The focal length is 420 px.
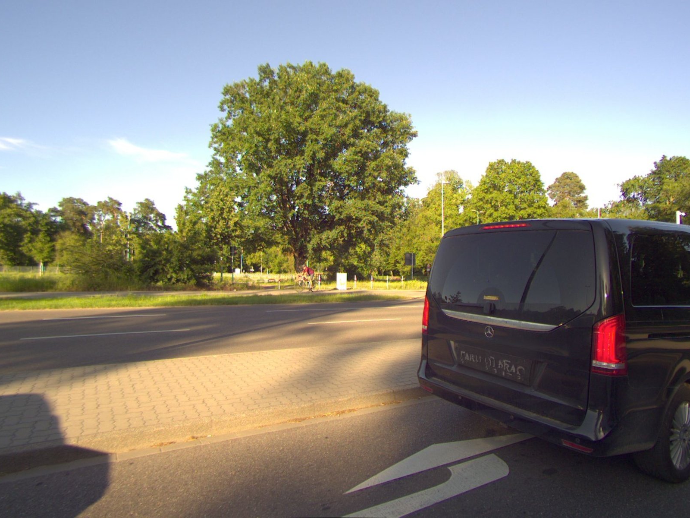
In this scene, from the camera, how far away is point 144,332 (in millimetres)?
8374

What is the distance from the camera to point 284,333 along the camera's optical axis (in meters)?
8.54

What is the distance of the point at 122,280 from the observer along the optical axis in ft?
74.8

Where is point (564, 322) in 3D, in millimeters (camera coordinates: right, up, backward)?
(1457, -407, -2840)

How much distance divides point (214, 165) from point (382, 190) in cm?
1623

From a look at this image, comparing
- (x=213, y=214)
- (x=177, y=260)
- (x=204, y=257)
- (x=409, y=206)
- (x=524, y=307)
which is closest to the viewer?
(x=524, y=307)

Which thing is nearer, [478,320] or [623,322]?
[623,322]

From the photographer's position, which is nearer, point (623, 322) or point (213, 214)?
point (623, 322)

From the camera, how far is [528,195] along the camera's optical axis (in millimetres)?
72251

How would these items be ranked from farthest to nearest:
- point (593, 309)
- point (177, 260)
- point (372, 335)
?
point (177, 260), point (372, 335), point (593, 309)

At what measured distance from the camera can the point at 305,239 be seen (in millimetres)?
40545

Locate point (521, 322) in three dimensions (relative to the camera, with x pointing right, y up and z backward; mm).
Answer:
(1261, -438, -3061)

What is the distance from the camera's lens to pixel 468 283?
342 centimetres

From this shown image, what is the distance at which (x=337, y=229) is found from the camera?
39477mm

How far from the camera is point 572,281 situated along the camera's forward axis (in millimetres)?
2847

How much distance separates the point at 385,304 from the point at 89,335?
10.1 m

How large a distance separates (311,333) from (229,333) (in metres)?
1.65

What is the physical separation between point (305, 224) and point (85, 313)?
31152 millimetres

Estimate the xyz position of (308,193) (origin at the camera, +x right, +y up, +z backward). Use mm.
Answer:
(-2957, 5169, -34686)

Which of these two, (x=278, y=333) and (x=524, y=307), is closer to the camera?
(x=524, y=307)

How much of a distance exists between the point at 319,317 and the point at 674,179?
77.6m

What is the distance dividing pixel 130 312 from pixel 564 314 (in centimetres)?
1177

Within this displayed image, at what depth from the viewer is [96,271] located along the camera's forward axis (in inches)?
887
